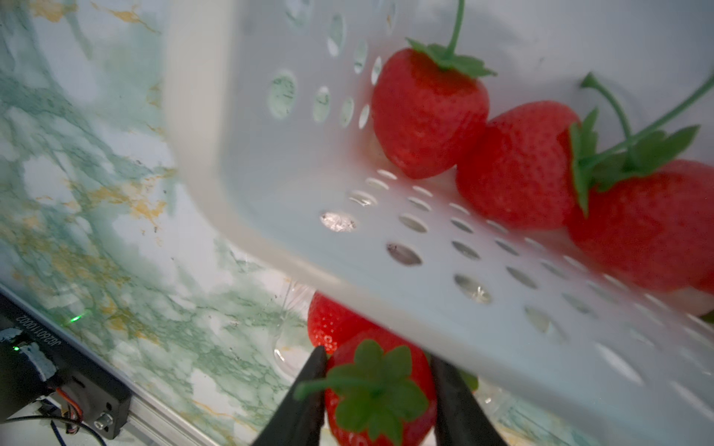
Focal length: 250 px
Straight-line distance, the surface at (253, 262) to the surface at (553, 58)? Answer: approximately 0.170 meters
Straight-line distance, the surface at (575, 140) to the surface at (83, 305)? Answer: approximately 0.330 meters
Straight-line distance, the surface at (275, 384) to the surface at (617, 248)? Answer: approximately 0.201 meters
depth of the surface at (83, 305) Answer: approximately 0.202 meters
Determine whether the surface at (436, 71) is positioned at a distance of less than 0.04 meters from the camera. Answer: no
Along the viewing direction, how far away is the surface at (553, 58)? Answer: approximately 0.093 meters
